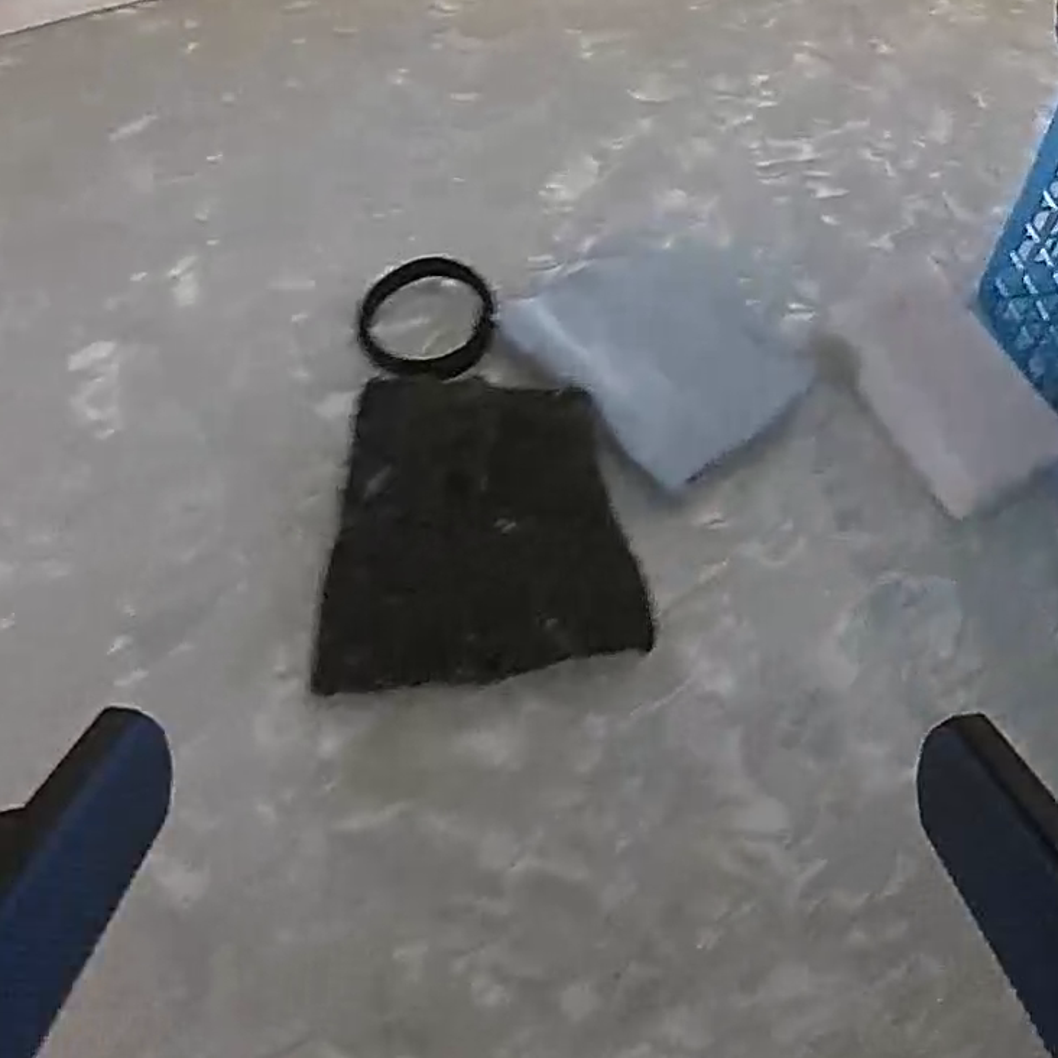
### For the dark fuzzy cloth at 479,558 to end up at the light blue cloth at 664,337, does it shift right or left?
Right

### With the gripper camera view in mind, would the dark fuzzy cloth at 479,558 be wider than 4 cm? Write 1 for yes and 0 for no.
1

### To land on the light blue cloth at 664,337, should the dark fuzzy cloth at 479,558 move up or down on screen?
Up

